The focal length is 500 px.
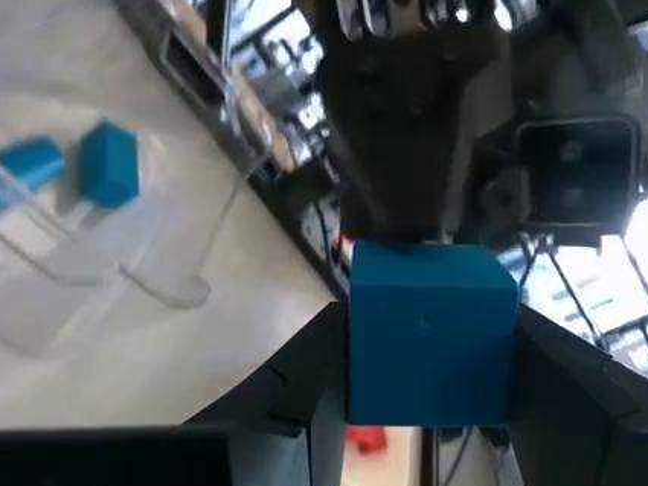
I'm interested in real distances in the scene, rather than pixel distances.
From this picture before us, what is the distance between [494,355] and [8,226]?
13.24 inches

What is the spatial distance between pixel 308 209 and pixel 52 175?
33.2 cm

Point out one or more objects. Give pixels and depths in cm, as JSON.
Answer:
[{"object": "blue block", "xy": [432, 334], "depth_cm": 8.7}]

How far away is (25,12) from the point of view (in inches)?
17.24

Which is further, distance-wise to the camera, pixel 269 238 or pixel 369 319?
pixel 269 238

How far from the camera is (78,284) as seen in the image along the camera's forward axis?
354mm

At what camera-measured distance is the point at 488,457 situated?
3.243 m

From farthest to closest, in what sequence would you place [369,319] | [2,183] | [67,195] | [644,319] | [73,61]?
[644,319], [73,61], [67,195], [2,183], [369,319]

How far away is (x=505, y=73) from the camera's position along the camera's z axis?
0.453 ft

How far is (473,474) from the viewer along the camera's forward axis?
2.902 m

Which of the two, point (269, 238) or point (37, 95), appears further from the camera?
point (269, 238)

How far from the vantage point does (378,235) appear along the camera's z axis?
111 mm

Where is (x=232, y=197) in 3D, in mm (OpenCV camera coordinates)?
(-98, -50, 564)

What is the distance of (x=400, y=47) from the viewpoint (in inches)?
5.49

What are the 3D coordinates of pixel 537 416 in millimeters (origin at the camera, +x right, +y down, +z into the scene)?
(34, 28, 76)

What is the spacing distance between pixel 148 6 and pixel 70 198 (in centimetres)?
17.2

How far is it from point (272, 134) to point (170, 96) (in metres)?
0.155

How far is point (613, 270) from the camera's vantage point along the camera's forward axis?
425.7cm
